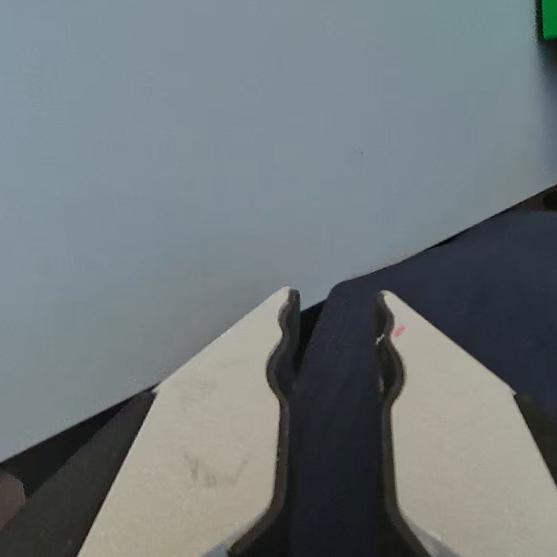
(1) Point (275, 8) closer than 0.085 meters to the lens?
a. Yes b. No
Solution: b
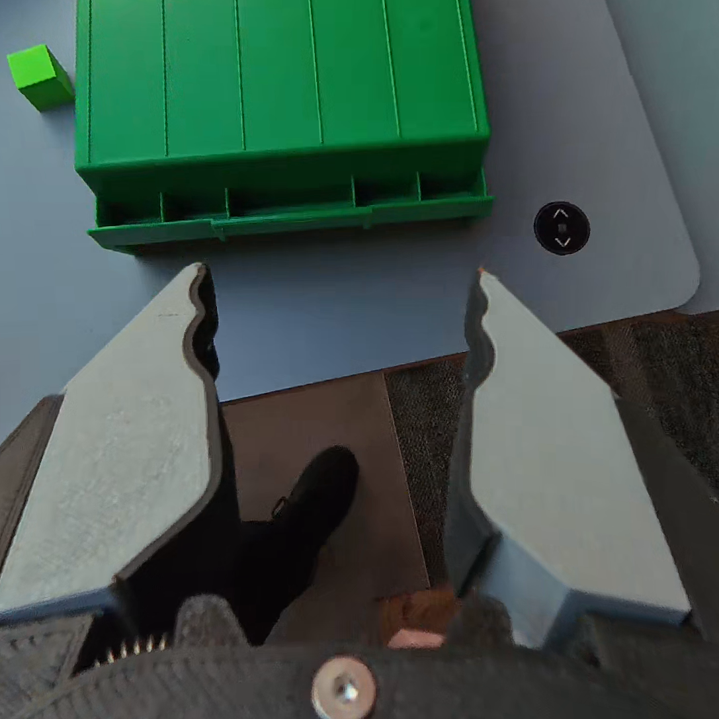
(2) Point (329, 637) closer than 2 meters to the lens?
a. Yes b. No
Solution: a
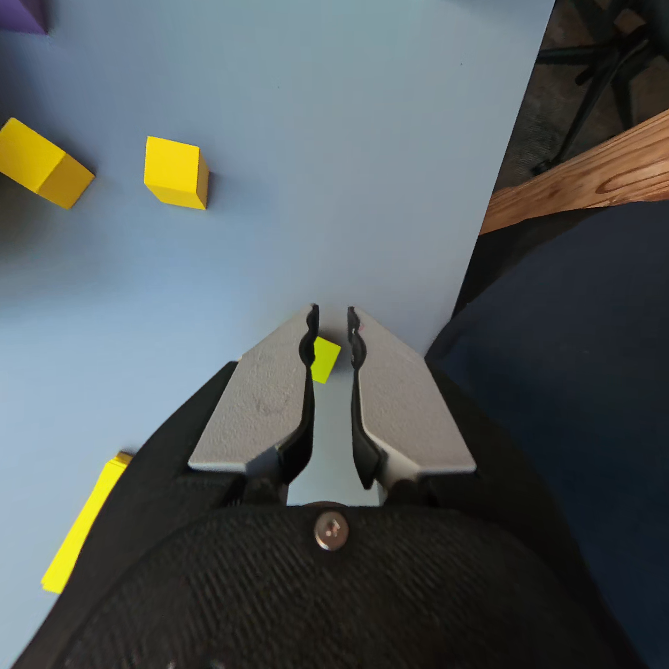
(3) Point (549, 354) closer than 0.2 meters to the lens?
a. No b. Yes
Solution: b
